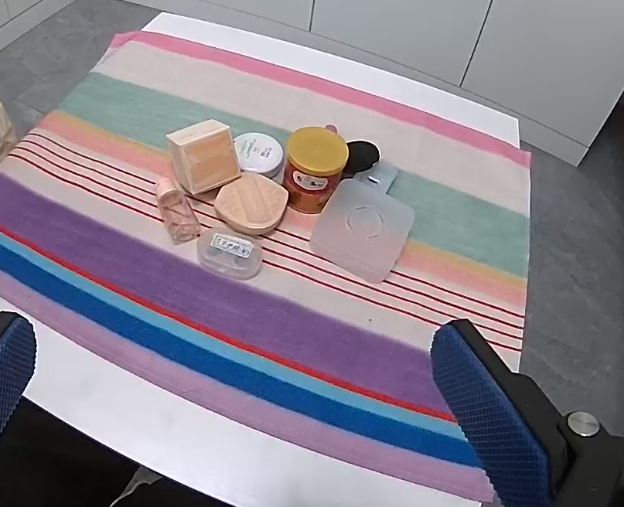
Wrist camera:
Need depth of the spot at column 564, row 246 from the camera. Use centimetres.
About 112.3 cm from the camera.
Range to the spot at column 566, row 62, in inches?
The spot at column 566, row 62 sits about 41.9 in away.
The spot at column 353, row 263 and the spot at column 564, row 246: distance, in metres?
~0.941 m
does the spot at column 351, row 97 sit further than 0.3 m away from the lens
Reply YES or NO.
YES
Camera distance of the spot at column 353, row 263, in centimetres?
Roughly 42.2 cm.
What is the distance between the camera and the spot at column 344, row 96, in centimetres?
Estimated at 56.6 cm.
